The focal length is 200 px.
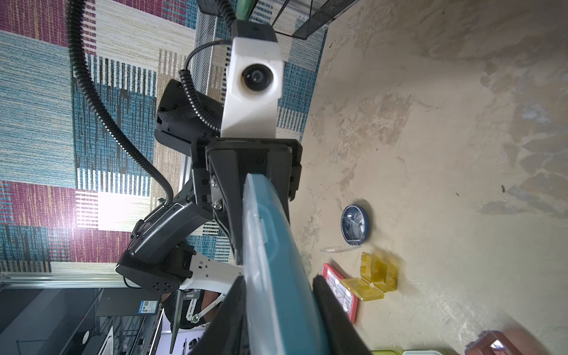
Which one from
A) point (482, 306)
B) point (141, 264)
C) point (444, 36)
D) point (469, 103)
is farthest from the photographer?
point (141, 264)

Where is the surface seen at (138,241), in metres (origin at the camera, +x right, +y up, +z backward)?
(-0.235, -0.101, -0.329)

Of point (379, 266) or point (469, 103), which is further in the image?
point (379, 266)

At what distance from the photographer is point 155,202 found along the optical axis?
2.402 ft

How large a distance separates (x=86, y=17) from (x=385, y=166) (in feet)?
2.739

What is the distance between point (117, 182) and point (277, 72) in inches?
30.60

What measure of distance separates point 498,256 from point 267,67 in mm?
279

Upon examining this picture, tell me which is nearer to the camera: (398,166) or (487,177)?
(487,177)

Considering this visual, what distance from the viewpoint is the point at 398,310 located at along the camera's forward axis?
293 millimetres

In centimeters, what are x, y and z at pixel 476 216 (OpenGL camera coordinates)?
(21.9, -4.3, -22.3)

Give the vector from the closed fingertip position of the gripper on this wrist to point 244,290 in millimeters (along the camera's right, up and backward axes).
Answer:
(-16, 4, 9)

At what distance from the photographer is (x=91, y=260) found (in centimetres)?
73.9

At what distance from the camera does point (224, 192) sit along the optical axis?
148 millimetres

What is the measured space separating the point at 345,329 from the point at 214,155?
0.132 metres

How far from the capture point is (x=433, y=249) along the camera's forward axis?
0.259 metres

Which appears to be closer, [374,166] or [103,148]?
[374,166]

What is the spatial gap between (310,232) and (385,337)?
0.965 ft

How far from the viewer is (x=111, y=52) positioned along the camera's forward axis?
577 millimetres

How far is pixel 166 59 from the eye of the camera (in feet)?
2.013

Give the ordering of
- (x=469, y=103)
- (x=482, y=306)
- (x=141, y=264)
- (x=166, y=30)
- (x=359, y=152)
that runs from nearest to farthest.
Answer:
(x=482, y=306)
(x=469, y=103)
(x=141, y=264)
(x=359, y=152)
(x=166, y=30)

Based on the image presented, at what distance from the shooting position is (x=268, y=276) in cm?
7.0

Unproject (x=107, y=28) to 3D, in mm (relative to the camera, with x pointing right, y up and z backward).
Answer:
(-486, 384, -559)

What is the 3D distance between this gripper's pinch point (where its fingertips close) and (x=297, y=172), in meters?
0.104

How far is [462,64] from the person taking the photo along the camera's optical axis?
0.255 m

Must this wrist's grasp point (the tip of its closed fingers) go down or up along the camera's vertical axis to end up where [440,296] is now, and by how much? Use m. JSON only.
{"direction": "down", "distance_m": 0.088}

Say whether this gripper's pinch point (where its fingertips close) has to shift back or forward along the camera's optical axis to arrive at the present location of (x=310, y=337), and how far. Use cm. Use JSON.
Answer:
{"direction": "back", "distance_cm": 3.7}

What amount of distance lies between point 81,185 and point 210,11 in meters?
0.654
